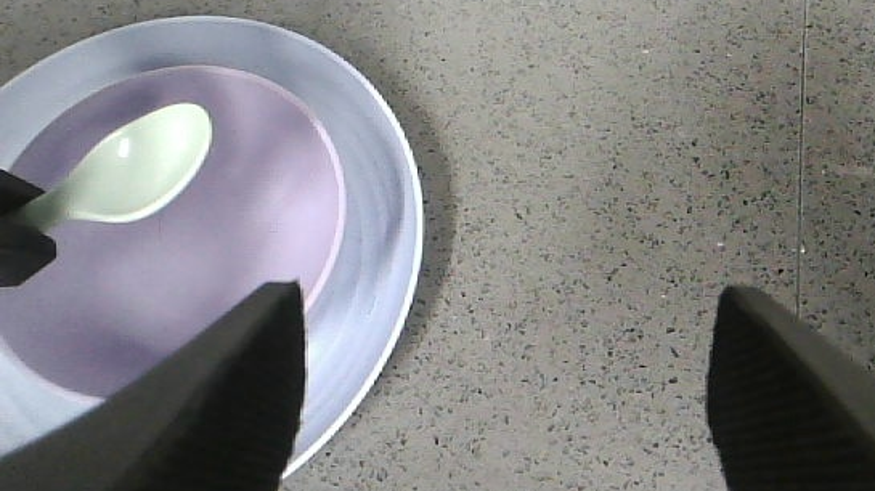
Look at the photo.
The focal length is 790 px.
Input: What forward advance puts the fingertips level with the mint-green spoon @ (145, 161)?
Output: 17.0 cm.
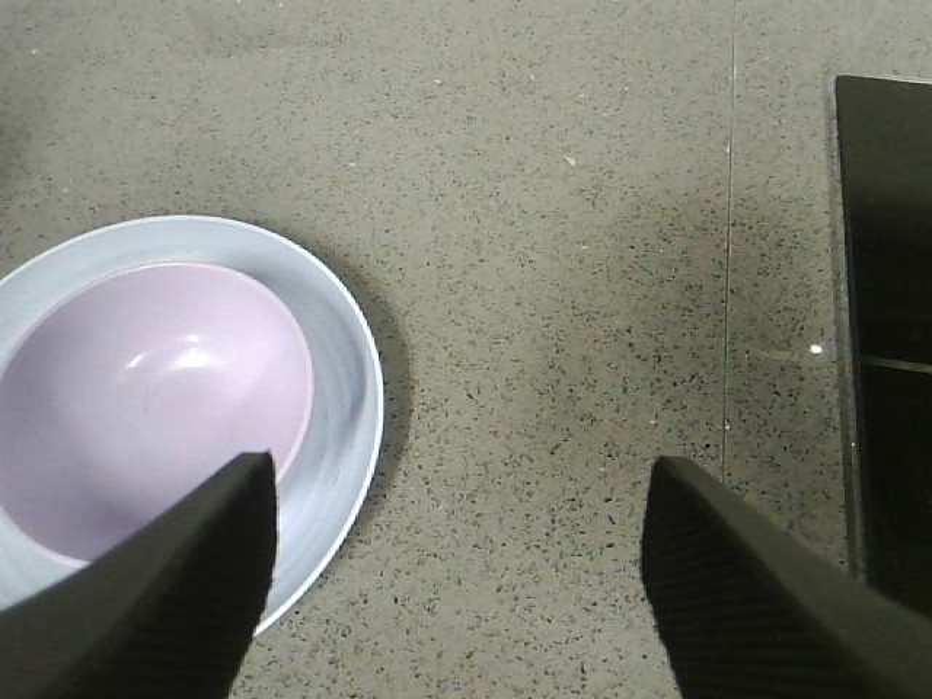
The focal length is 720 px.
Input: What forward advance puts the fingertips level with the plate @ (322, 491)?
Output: 17.6 cm.
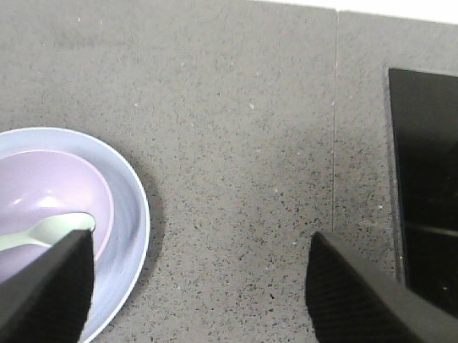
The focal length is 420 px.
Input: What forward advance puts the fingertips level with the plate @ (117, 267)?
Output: 19.3 cm.
